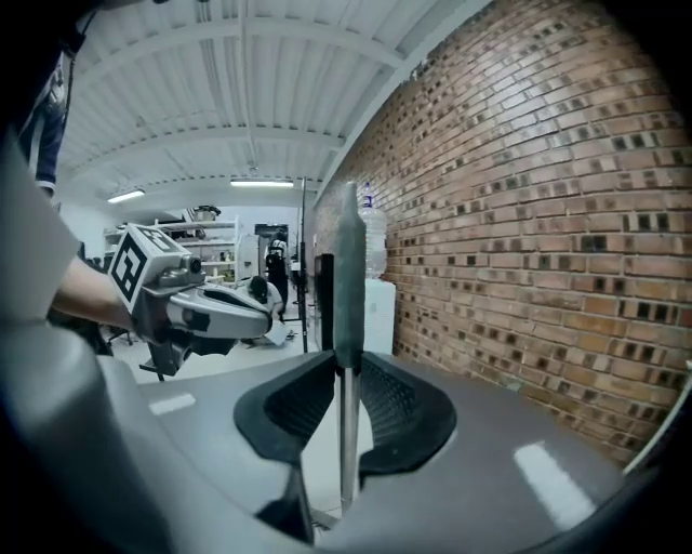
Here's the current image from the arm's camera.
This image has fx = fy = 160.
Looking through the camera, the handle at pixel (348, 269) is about 107 millimetres away.
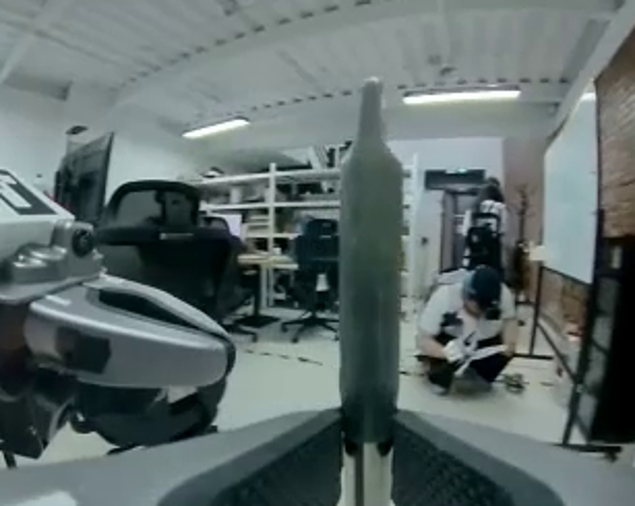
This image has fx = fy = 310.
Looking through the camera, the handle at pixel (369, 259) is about 102 millimetres away.
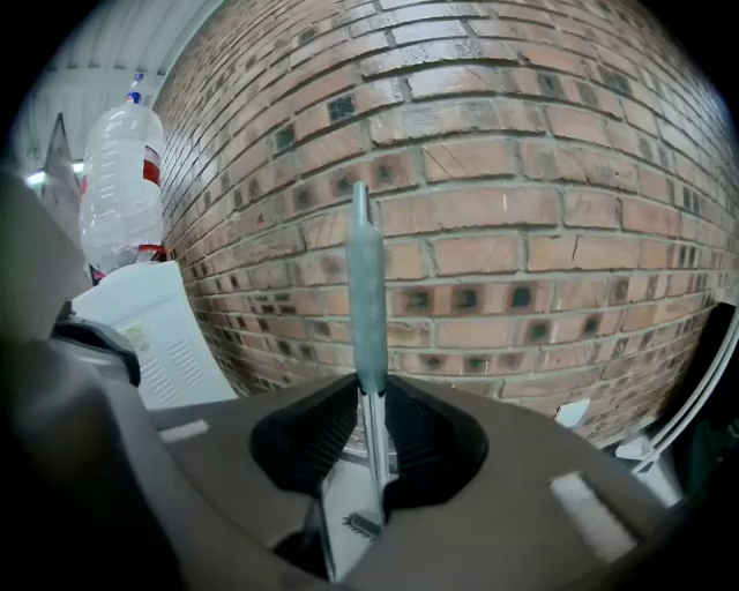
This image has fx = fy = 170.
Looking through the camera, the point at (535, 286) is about 184 millimetres away.
